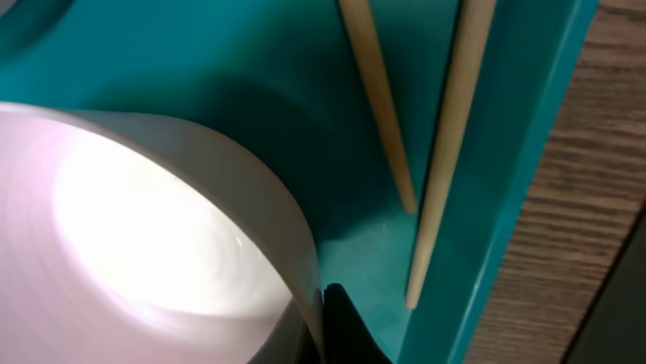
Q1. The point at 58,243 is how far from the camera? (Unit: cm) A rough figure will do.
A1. Approx. 12 centimetres

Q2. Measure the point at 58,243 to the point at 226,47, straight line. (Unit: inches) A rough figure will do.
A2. Approx. 4 inches

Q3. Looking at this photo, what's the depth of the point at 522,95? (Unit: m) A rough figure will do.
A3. Approx. 0.08 metres

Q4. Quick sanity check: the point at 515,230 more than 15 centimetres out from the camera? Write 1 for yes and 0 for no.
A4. 0

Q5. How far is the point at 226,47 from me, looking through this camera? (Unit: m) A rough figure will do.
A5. Approx. 0.09 metres

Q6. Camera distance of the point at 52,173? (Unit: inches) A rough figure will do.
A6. Approx. 4 inches

